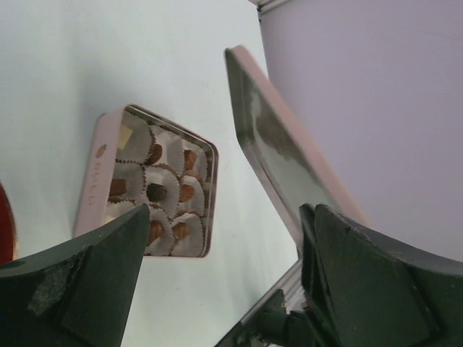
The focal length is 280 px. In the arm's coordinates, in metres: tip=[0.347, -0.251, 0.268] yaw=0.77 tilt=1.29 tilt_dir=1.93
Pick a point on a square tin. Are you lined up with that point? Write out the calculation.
Square tin: pixel (92, 181)
Going straight down, the gripper lands at: (39, 221)
Error right in the picture ≈ 0.044 m
Error up in the picture ≈ 0.047 m
Picture right, in the arm's axes = (cos(yaw), sin(yaw)) = (cos(0.77), sin(0.77)) = (0.718, 0.696)
Picture up, in the arm's axes = (-sin(yaw), cos(yaw)) = (-0.696, 0.718)
Move = error right × picture right + error up × picture up = 0.044 × (0.718, 0.696) + 0.047 × (-0.696, 0.718) = (-0.001, 0.064) m
Target = tip + move = (0.347, -0.251) + (-0.001, 0.064) = (0.346, -0.187) m
Length of the move = √((-0.001)² + 0.064²) = 0.064 m
Lined up (within 0.02 m)? 0.064 ≥ 0.02, so no
